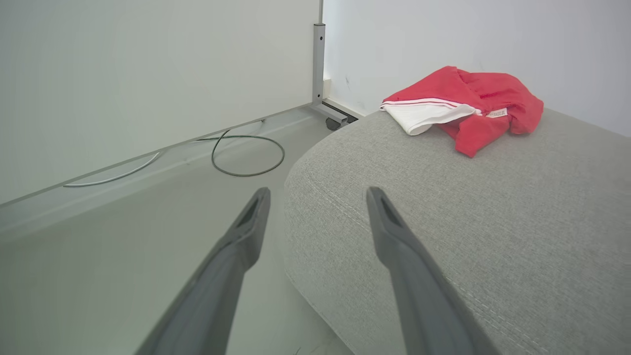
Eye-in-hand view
Along the viewing axis, the point at 301,117 lies beyond the point at 530,113 by 74.5 centimetres.
Relative to the camera, the point at 333,83 sits at a depth of 102.7 centimetres.
From the camera's viewpoint, the closer of the point at 257,310 and the point at 428,126 is the point at 428,126.
In this image, the depth of the point at 338,172 is roughly 29.7 centimetres.
